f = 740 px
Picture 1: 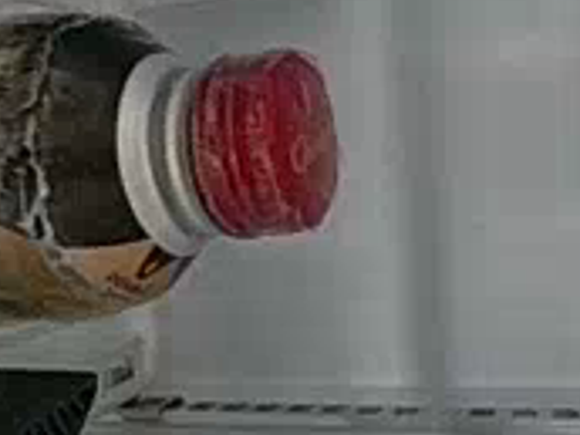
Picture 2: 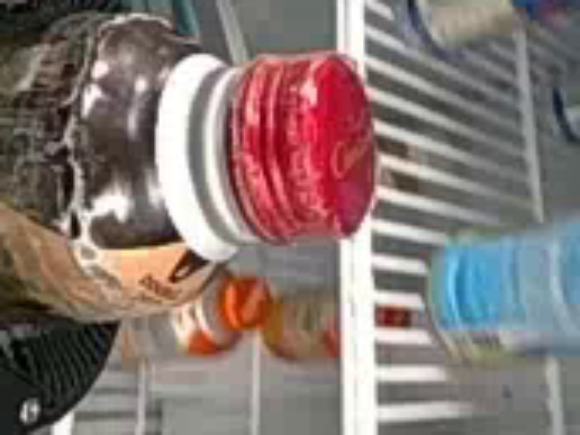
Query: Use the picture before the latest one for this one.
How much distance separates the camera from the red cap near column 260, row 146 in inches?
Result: Depth: 5.3 inches.
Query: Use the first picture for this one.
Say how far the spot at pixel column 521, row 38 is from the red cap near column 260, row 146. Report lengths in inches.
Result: Around 7.2 inches.
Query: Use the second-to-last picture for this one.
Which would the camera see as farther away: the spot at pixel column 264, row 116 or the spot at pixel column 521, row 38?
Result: Probably the spot at pixel column 521, row 38.
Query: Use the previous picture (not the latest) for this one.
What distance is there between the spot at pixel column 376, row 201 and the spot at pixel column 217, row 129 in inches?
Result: That's roughly 7.0 inches.
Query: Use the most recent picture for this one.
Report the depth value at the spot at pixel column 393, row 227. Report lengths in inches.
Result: The camera is 14.0 inches from the spot at pixel column 393, row 227.
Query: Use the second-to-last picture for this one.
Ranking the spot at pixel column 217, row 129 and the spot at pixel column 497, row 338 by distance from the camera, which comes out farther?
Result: The spot at pixel column 497, row 338 is farther.
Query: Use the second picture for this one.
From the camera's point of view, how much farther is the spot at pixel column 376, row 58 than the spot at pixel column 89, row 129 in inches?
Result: 9.7 inches.
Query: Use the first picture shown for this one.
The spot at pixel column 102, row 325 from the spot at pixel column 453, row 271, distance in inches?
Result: It comes to 5.8 inches.
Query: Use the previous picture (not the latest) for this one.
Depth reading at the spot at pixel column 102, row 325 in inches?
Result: Around 12.4 inches.
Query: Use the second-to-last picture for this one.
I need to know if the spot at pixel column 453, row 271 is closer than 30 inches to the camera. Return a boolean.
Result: True
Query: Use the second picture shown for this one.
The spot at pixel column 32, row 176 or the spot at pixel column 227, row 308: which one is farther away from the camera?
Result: I think the spot at pixel column 227, row 308.
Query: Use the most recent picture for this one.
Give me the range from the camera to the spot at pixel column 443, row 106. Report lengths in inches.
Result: Its depth is about 15.9 inches.
